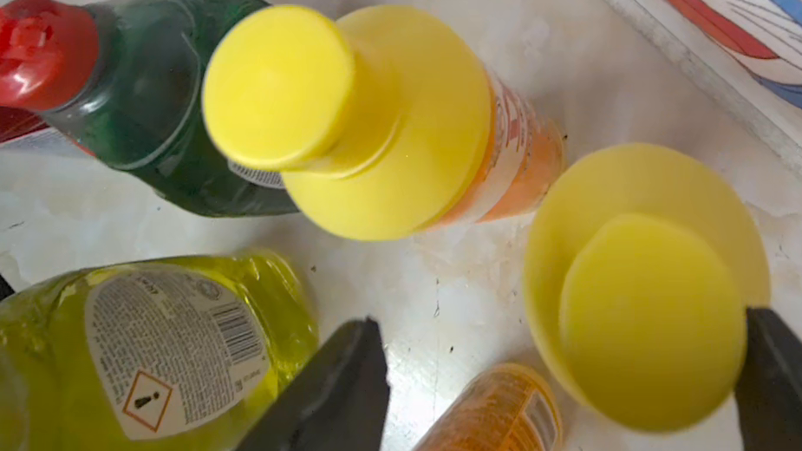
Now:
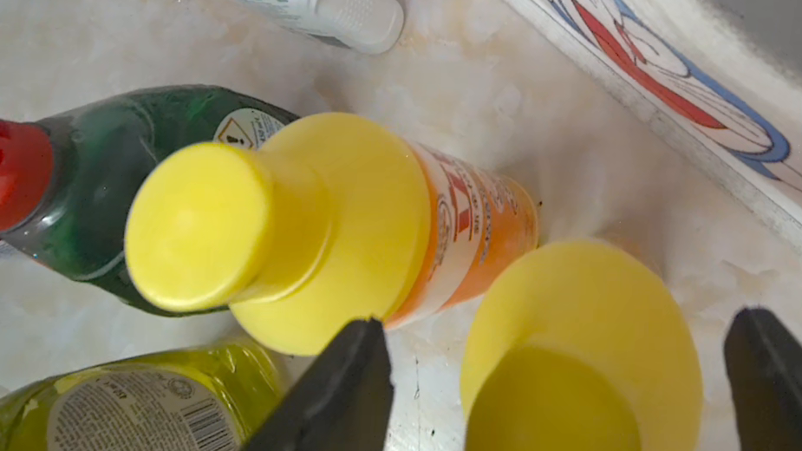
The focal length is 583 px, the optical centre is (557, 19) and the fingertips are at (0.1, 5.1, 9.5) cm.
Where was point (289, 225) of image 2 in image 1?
[367, 98]
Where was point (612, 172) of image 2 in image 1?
[639, 110]
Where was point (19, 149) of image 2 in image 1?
[67, 28]
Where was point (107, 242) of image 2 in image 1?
[148, 133]
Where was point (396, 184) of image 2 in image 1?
[462, 76]
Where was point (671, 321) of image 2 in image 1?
[738, 218]
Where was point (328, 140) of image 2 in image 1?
[395, 27]
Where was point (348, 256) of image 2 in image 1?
[416, 141]
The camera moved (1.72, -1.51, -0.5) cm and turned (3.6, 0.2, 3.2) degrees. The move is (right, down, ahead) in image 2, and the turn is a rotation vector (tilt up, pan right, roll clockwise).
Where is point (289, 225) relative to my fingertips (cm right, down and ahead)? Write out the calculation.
Match in image 1: (367, 98)
Lens distortion: small, but non-square pixels can throw off triangulation
Depth by eye ≈ 11.3 cm
Right of the camera ≈ -5.2 cm
Down from the camera ≈ 3.7 cm
Offset = (right, down, depth) - fingertips = (-5.2, 3.7, 11.3) - (0.1, 5.1, 9.5) = (-5.3, -1.4, 1.8) cm
Between the fingers? no
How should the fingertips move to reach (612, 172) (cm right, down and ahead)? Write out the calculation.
Match in image 1: (639, 110)
Lens distortion: small
Corrected for the turn = (639, 110) rotated by (-3.6, -0.2, -3.2) degrees = (644, 143)
Disparity in x = 644 - 612 = 32 px
Pixels from centre = 644 - 557 = 87 px
Depth = (focal length × move right - pixels from centre × move ahead) / disparity = (583 × 1.72 - 87 × (-0.5)) / 32 = (1002.76 - (-43.5)) / 32 = 1046.26 / 32 = 32.7 cm
Right of the camera ≈ 3.0 cm
Down from the camera ≈ 8.0 cm
Offset = (right, down, depth) - fingertips = (3.0, 8.0, 32.7) - (0.1, 5.1, 9.5) = (2.9, 2.9, 23.2) cm
Between the fingers? no
